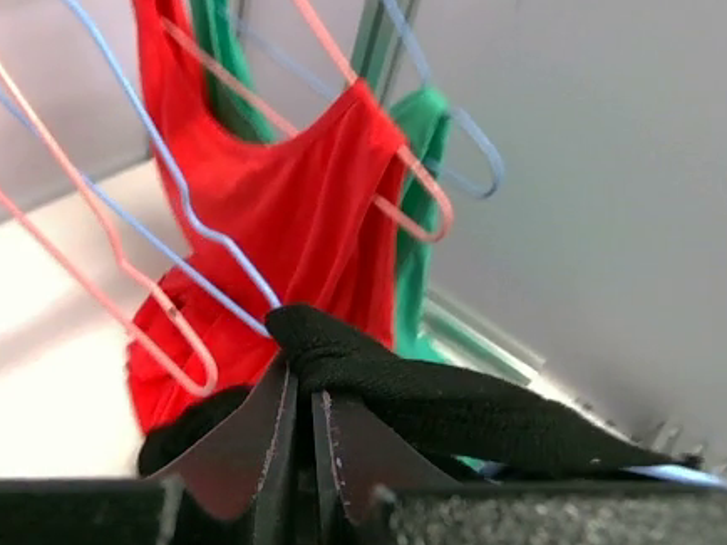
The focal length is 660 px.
Pixel (x=215, y=275) — depth?
Answer:
62.6cm
Determine the additional camera distance of pixel (x=546, y=173) over pixel (x=270, y=202).
Answer:
21.8cm
In this image, is pixel (x=300, y=212) over 70cm away from the camera? Return a boolean.
Answer:
false
quick q: pixel (x=704, y=339) farther from cam than pixel (x=144, y=176)? Return a boolean.
Answer:
false
What distance separates pixel (x=697, y=381) from the camera?
Answer:
73.0cm
What's the distance between pixel (x=546, y=173) and pixel (x=300, y=212)?
Answer:
33.5cm
